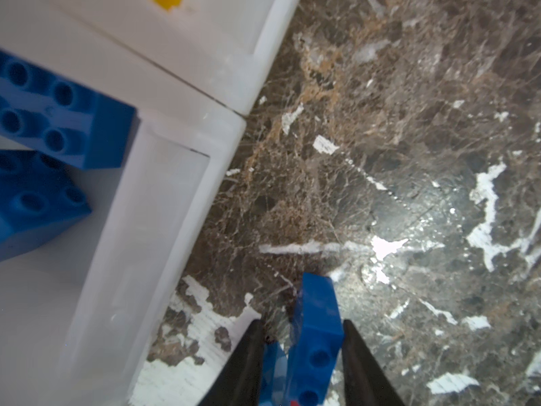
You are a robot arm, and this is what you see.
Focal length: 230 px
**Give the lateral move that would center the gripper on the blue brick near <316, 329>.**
0.5 cm right.

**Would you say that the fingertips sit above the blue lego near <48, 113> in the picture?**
No.

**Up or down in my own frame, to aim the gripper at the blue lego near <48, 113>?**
Up.

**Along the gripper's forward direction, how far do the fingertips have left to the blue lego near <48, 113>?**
2.7 cm.

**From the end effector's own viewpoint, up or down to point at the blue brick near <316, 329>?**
Up.

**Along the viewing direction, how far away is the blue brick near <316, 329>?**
8.1 cm.

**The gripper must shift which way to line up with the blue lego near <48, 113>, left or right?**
Left.

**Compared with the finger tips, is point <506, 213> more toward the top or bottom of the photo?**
Top.

